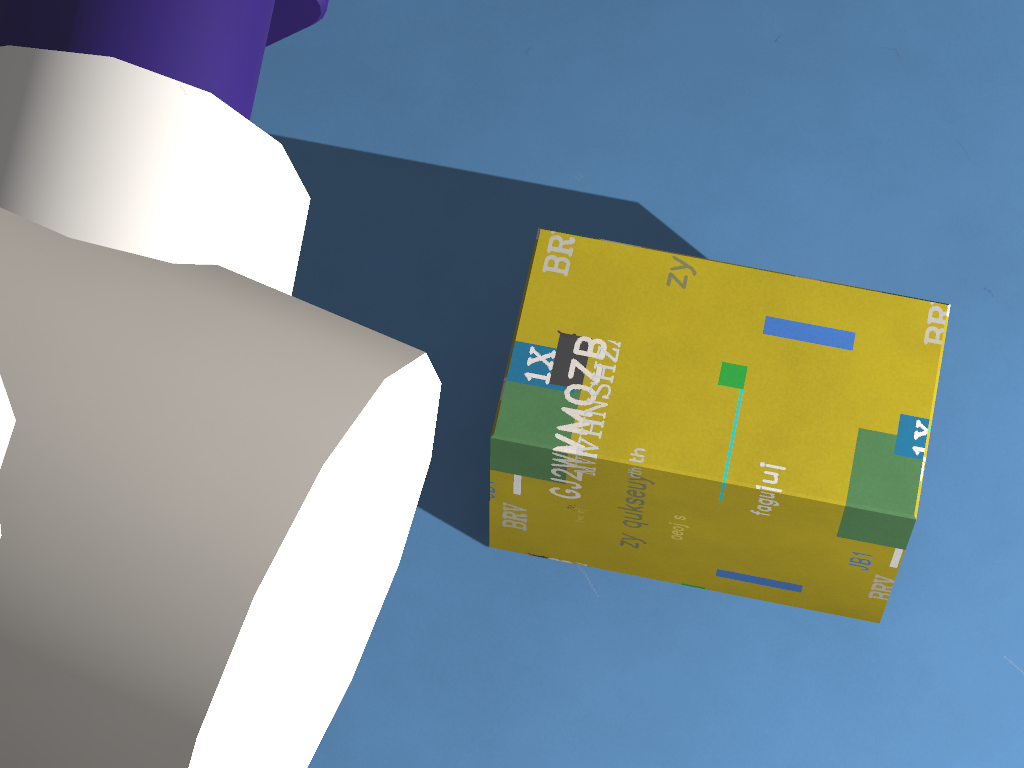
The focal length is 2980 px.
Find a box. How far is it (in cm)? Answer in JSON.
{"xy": [714, 424], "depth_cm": 81.3}
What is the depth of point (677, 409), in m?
0.81
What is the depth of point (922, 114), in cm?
94.9
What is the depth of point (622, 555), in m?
0.87
